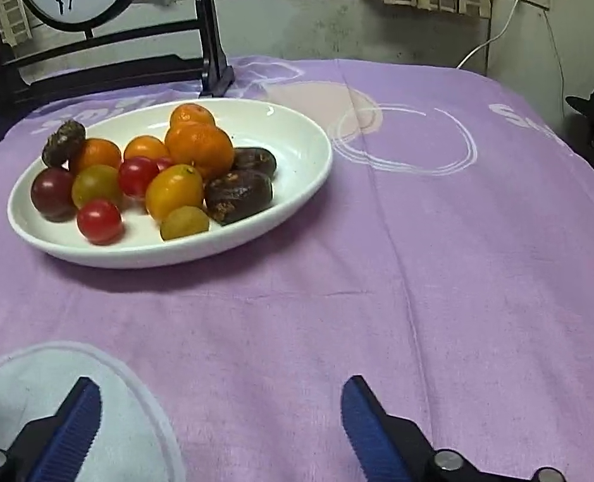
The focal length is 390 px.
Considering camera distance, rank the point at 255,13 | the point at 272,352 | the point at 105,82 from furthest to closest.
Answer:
the point at 255,13 → the point at 105,82 → the point at 272,352

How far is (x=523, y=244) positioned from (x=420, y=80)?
33.2 centimetres

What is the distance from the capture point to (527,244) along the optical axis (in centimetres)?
24.4

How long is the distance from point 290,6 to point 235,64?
0.528m

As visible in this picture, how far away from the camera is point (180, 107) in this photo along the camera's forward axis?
13.38 inches

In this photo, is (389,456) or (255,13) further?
(255,13)

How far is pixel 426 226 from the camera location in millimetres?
258

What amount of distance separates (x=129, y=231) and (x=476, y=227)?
0.785 feet

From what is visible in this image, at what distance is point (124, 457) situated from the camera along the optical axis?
0.443 ft

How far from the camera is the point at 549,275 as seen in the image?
22.1 centimetres

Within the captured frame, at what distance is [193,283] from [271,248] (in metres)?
0.054

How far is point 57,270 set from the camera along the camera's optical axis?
0.222 metres

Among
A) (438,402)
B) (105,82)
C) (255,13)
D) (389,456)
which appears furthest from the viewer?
(255,13)

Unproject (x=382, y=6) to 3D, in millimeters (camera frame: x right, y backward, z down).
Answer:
(263, -919, -644)

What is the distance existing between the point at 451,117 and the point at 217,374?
1.206 feet

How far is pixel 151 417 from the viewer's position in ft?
0.496

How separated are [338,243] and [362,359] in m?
0.087

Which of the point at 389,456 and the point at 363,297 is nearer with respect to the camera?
the point at 389,456

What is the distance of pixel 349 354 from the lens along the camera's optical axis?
183mm

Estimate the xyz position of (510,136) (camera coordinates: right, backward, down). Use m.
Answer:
(0.241, -0.376, -0.119)

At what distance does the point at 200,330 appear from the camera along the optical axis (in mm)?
192

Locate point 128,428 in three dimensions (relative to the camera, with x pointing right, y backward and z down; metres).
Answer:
(-0.072, -0.146, 0.083)

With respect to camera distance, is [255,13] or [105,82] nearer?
[105,82]
